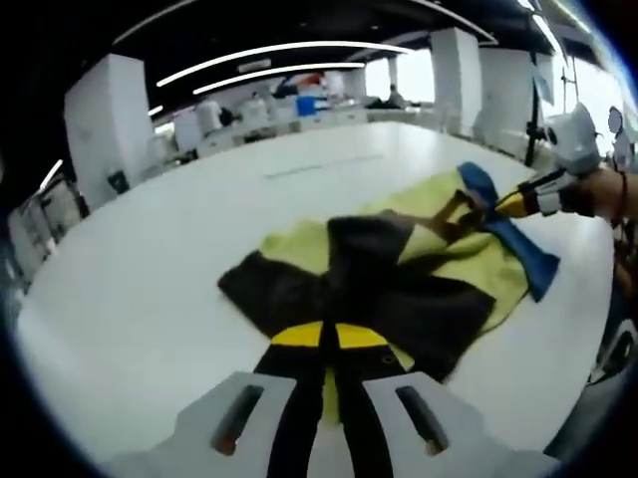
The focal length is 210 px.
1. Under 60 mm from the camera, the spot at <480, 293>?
No
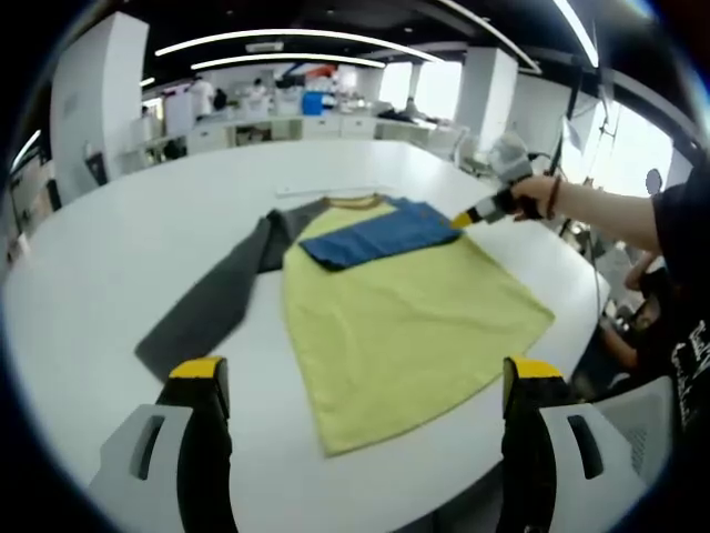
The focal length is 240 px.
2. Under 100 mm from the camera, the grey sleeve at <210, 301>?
No
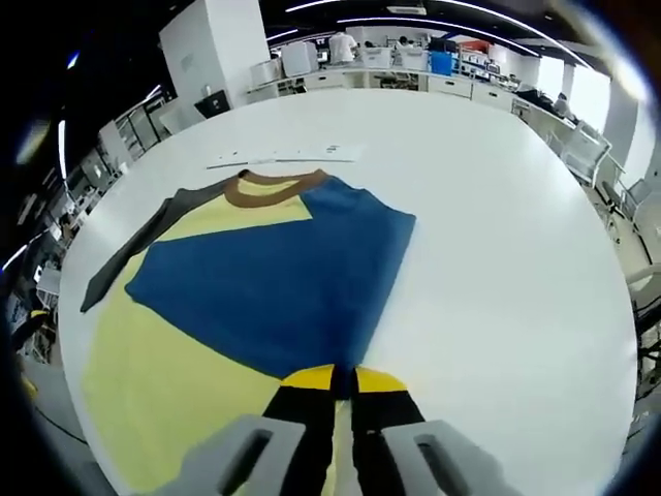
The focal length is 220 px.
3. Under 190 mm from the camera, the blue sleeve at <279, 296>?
Yes
